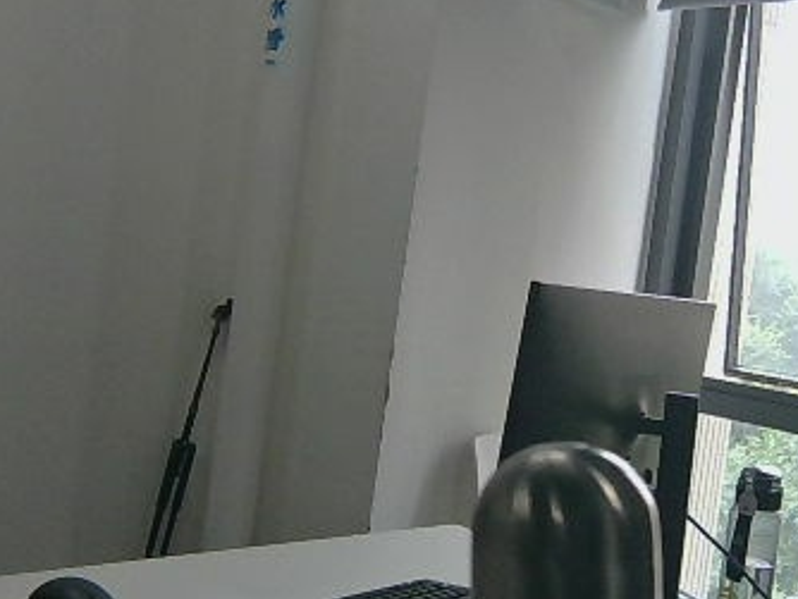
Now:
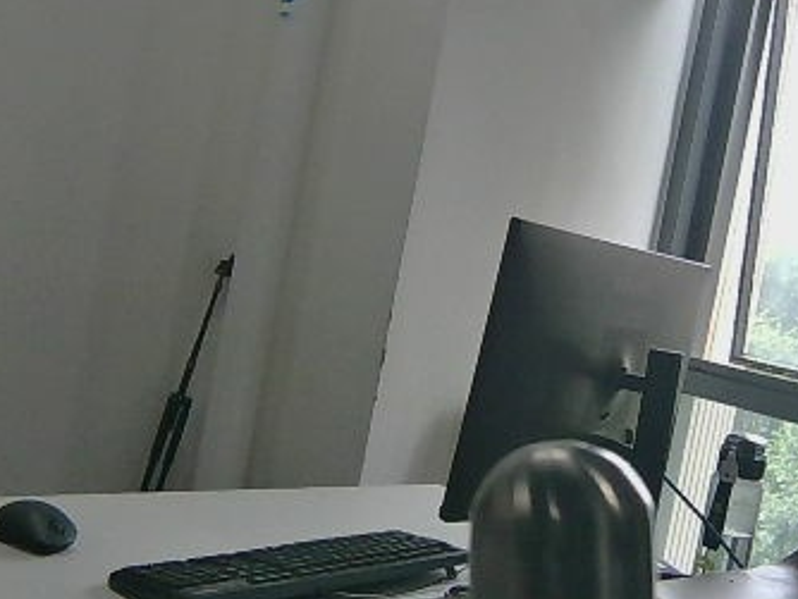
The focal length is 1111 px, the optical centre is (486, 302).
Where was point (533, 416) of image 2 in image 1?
hidden
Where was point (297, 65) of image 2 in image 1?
[285, 111]
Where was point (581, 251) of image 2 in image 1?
[597, 305]
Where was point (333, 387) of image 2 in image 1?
[339, 428]
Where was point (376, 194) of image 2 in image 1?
[371, 235]
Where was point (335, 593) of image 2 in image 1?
out of view
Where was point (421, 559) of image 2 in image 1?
out of view
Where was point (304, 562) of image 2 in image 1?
out of view
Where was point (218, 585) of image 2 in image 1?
out of view
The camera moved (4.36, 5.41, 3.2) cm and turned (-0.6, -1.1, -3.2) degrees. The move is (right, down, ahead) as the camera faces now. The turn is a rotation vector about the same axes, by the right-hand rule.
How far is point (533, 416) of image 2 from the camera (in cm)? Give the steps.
In image 1: hidden, so can't triangulate
Depth ≈ 120.3 cm
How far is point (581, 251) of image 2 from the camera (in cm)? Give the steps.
In image 1: (597, 305)
Lens distortion: small
With the camera's turn undone = (597, 305) rotated by (0.6, 1.1, 3.2) degrees = (619, 300)
Disparity in y = 300 - 251 = 49 px
Pixels from centre = 300 - 302 = -2 px
Depth = (focal length × move down - pixels from centre × move ahead) / disparity = (1111 × 5.41 - (-2) × 3.2) / 49 = (6010.51 - (-6.4)) / 49 = 6016.91 / 49 = 122.8 cm
